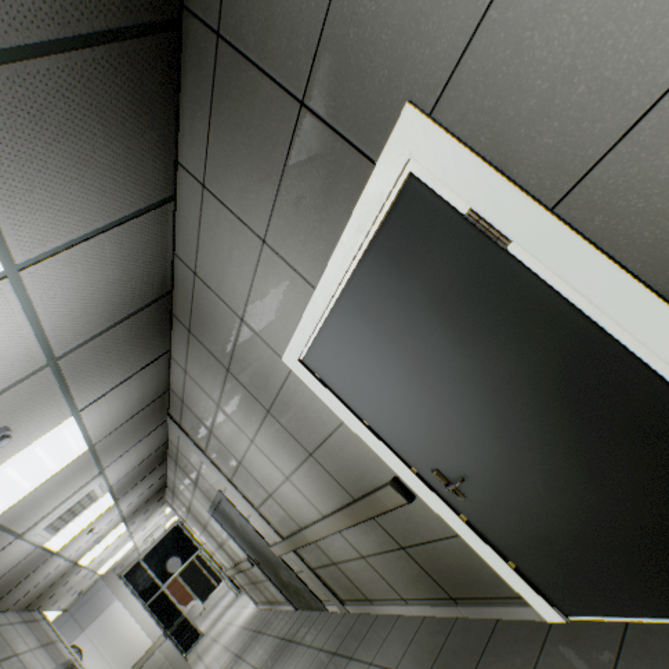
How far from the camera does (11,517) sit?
424 centimetres

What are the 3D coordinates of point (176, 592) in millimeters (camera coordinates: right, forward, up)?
(-9239, 25618, -14947)

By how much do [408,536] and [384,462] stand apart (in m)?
0.78

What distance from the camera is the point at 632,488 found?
1757 mm

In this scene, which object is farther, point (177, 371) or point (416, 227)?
point (177, 371)

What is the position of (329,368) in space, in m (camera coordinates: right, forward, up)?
(-0.03, 2.64, -0.20)

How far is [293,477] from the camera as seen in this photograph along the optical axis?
162 inches

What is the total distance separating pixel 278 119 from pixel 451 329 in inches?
45.1

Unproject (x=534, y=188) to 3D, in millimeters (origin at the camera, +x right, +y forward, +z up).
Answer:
(606, 1369, 446)

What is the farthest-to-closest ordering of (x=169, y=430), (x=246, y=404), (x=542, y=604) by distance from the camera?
(x=169, y=430) → (x=246, y=404) → (x=542, y=604)

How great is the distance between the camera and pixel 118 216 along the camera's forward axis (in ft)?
7.84

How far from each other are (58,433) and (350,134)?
3.57 meters

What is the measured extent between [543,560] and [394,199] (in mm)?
2003

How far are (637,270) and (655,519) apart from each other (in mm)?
1057

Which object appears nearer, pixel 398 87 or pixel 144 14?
pixel 398 87

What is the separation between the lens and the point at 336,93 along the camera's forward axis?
1.60 m

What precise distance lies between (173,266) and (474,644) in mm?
3337

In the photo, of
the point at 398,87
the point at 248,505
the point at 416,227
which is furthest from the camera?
the point at 248,505

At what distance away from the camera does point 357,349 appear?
7.75 feet

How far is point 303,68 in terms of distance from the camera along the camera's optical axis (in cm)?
163

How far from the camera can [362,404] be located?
2.63 metres

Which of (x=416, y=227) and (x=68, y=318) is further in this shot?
(x=68, y=318)

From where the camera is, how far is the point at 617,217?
128 centimetres
